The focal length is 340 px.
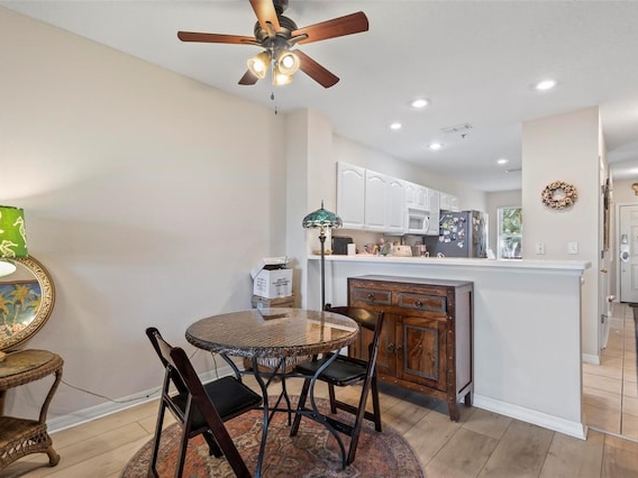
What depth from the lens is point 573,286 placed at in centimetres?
222

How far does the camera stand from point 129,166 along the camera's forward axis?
2.52 metres

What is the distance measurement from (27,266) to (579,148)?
15.8 feet

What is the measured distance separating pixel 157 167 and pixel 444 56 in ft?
7.62

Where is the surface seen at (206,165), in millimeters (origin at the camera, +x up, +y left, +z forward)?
(646, 992, 2985)

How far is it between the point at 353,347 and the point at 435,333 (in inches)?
29.0

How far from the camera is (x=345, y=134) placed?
4294mm

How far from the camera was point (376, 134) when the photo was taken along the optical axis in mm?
4299

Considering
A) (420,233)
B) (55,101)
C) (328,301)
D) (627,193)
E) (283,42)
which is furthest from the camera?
(627,193)

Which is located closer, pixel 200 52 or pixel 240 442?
pixel 240 442

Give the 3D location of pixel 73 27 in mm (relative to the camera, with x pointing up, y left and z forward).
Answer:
(1375, 1595, 2189)

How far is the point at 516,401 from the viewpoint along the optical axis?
2442 millimetres

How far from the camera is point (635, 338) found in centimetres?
452

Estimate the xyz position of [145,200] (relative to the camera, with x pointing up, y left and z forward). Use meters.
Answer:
(0.30, 1.34, 2.61)

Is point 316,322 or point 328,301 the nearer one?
point 316,322

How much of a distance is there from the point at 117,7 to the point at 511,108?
136 inches

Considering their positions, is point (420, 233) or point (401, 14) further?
point (420, 233)

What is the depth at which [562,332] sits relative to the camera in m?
2.27

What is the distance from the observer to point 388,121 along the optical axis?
12.7 feet

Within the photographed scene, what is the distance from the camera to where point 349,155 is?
14.8ft

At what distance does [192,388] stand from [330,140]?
302 cm

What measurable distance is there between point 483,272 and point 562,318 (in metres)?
0.54

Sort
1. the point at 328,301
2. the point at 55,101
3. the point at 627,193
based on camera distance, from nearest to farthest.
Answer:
the point at 55,101 < the point at 328,301 < the point at 627,193
